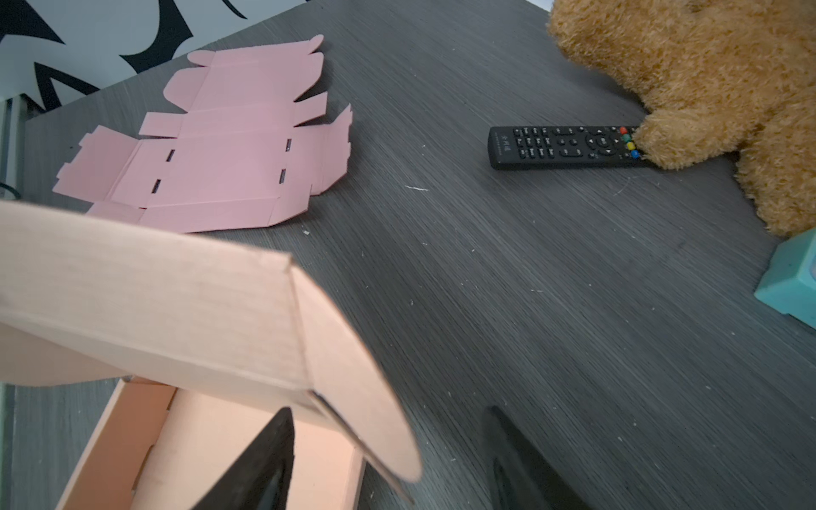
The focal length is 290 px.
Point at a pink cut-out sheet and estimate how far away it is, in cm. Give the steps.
Position in the image: (233, 168)
Edges: (74, 158), (350, 123)
Size in pixels = √((350 − 74)² + (158 − 123)²) = 278 px
True size ≈ 30.2 cm
Depth = focal length × true size ÷ size in pixels = 290 × 30.2 ÷ 278 = 31.5 cm
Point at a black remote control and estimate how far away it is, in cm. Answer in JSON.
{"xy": [522, 147], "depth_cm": 27.2}
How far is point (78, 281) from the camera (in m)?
0.06
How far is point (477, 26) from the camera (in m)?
0.41
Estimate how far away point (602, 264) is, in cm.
23.5
